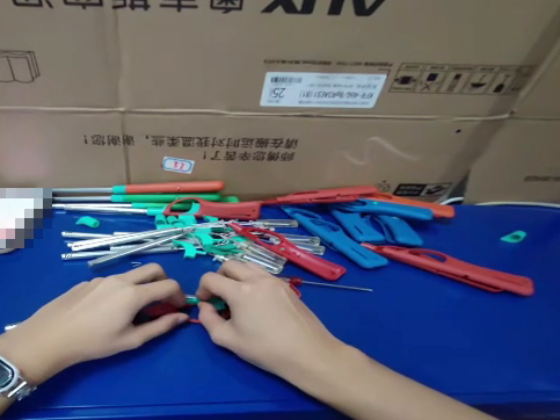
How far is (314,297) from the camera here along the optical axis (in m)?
0.395

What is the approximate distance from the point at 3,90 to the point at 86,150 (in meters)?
0.124

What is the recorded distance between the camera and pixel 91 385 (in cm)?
24.5

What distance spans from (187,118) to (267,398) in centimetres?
41.3

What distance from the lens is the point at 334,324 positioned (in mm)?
380

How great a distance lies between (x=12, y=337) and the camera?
0.209m

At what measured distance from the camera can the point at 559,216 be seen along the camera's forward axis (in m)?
0.706

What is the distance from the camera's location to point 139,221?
1.539 feet

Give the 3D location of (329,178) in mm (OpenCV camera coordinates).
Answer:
(66, -59, 598)

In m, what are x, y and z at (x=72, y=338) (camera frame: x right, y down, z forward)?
(-0.141, 0.116, 0.219)

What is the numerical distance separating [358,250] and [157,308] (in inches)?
10.30

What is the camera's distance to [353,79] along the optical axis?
0.501 meters

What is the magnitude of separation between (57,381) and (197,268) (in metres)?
0.203

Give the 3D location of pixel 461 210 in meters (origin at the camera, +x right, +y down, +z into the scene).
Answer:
(0.274, 0.008, 0.683)

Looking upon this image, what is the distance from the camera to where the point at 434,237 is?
58.0cm

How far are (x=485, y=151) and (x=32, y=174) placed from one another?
2.149 feet

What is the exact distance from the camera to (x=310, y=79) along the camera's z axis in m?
0.484
